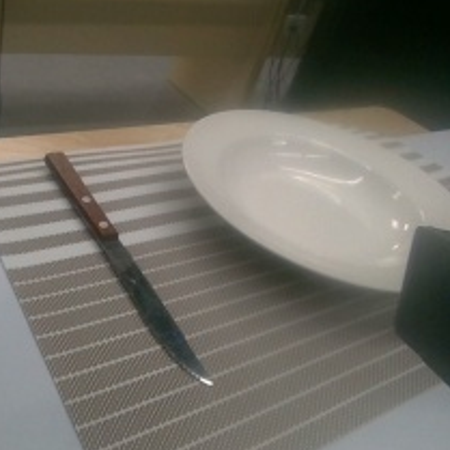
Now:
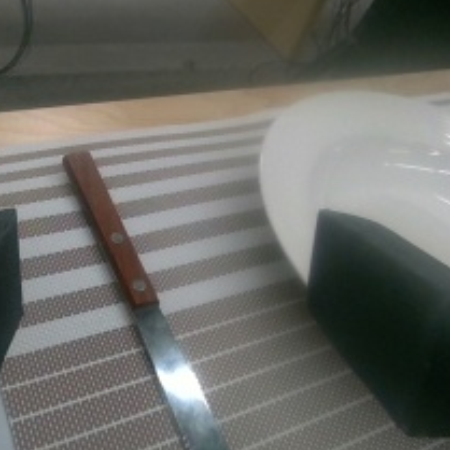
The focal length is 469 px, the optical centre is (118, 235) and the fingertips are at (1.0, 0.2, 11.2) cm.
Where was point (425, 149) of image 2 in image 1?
[296, 143]
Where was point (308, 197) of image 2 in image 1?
[221, 173]
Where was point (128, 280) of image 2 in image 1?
[96, 223]
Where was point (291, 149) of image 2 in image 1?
[204, 146]
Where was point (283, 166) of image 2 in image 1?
[200, 155]
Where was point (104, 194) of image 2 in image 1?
[76, 176]
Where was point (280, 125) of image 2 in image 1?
[196, 131]
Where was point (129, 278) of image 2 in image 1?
[96, 221]
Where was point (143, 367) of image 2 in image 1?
[109, 273]
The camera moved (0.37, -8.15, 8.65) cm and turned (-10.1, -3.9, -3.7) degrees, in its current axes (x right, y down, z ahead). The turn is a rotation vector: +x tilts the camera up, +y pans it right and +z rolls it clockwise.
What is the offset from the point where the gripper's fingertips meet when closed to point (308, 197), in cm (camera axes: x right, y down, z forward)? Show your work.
Match in image 1: (221, 173)
Lens distortion: small
Corrected for the turn = (221, 173) rotated by (10.1, 3.9, 3.7) degrees = (267, 92)
Shift in y = 92 - 197 = -105 px
Pixels from centre = 92 - 235 = -143 px
Depth = (focal length * move down - pixels from centre * move ahead) / shift = (469 * (-8.15) - (-143) * 8.65) / (-105) = (-3822.35 - (-1236.95)) / (-105) = -2585.4 / (-105) = 24.6 cm
Right of the camera = (x - centre x) * depth / focal length = (308 - 118) * 24.6 / 469 = 10.0 cm
Down from the camera = (y - centre y) * depth / focal length = (197 - 235) * 24.6 / 469 = -2.0 cm
From the fingertips = (right, down, depth) - fingertips = (10.0, -2.0, 24.6) - (1.0, 0.2, 11.2) = (9.0, -2.2, 13.4) cm
Between the fingers? no
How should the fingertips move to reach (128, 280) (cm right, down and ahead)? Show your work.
Match in image 1: (96, 223)
Lens distortion: small
Corrected for the turn = (96, 223) rotated by (10.1, 3.9, 3.7) degrees = (131, 139)
Shift in y = 139 - 280 = -141 px
Pixels from centre = 139 - 235 = -96 px
Depth = (focal length * move down - pixels from centre * move ahead) / shift = (469 * (-8.15) - (-96) * 8.65) / (-141) = (-3822.35 - (-830.4)) / (-141) = -2991.95 / (-141) = 21.2 cm
Right of the camera = (x - centre x) * depth / focal length = (128 - 118) * 21.2 / 469 = 0.5 cm
Down from the camera = (y - centre y) * depth / focal length = (280 - 235) * 21.2 / 469 = 2.0 cm
From the fingertips = (right, down, depth) - fingertips = (0.5, 2.0, 21.2) - (1.0, 0.2, 11.2) = (-0.5, 1.8, 10.0) cm
Between the fingers? no
